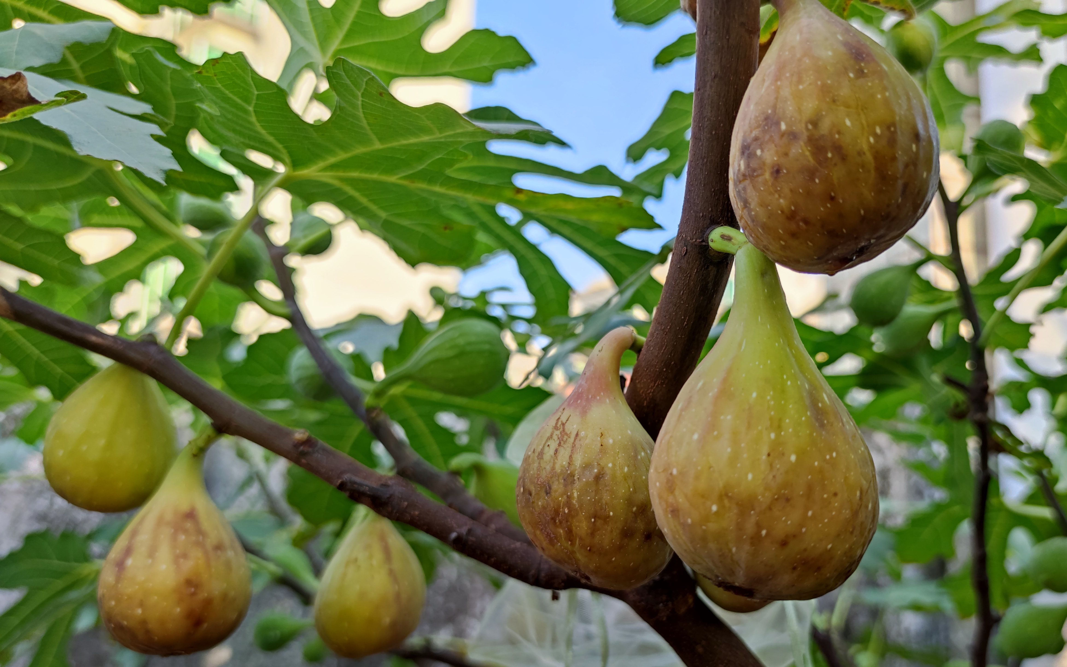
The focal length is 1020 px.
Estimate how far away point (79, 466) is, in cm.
29.9
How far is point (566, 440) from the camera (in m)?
0.23
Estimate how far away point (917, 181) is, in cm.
19.3
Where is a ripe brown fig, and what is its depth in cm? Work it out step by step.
Location: (764, 458)
Edges: (735, 231), (780, 599)
Apparent span = sqrt((780 - 735)^2 + (599 - 231)^2) = 371 px
Actual span ≈ 7.4 cm
Distance from the camera = focal length * actual span / apparent span = 1020 * 7.4 / 371 = 20.3 cm
